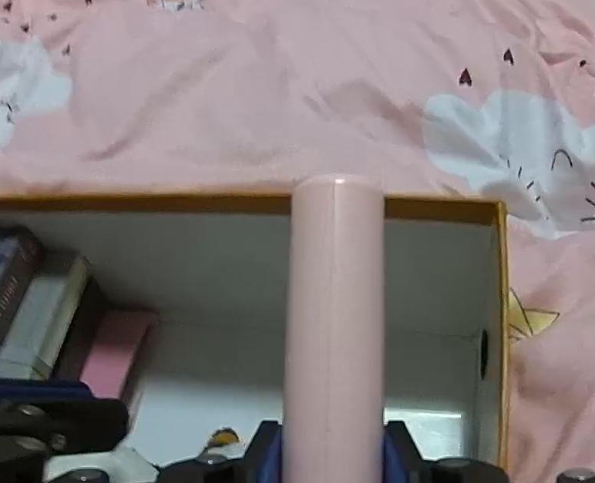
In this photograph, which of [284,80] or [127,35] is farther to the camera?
[127,35]

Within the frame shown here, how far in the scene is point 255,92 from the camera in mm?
398

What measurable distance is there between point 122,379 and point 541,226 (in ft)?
0.943

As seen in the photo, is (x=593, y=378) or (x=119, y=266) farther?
(x=119, y=266)

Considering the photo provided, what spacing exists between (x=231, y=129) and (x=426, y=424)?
0.725 feet

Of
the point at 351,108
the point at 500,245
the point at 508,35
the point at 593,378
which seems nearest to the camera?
the point at 500,245

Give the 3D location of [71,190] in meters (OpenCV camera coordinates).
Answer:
(-0.145, -0.035, 0.352)

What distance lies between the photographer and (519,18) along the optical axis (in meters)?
0.516

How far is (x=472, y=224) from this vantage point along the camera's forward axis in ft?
0.759

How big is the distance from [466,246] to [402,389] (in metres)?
0.093

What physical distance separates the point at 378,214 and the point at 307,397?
0.162 feet

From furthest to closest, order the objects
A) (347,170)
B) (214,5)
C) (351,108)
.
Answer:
(214,5) → (351,108) → (347,170)

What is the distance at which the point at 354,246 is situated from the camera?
138 millimetres

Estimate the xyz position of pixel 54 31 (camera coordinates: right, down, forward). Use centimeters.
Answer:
(-24.4, -21.4, 52.1)

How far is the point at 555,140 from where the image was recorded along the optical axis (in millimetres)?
397

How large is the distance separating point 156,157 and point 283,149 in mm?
85

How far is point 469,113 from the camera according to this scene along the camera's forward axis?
1.304ft

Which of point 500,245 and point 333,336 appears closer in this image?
point 333,336

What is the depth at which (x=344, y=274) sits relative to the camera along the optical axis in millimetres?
135

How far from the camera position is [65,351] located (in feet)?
0.967

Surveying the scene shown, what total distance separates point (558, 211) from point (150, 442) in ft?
1.020

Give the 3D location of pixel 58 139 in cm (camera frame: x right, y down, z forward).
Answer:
(-17.8, -7.8, 40.3)

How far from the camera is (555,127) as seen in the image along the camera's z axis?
1.319 ft
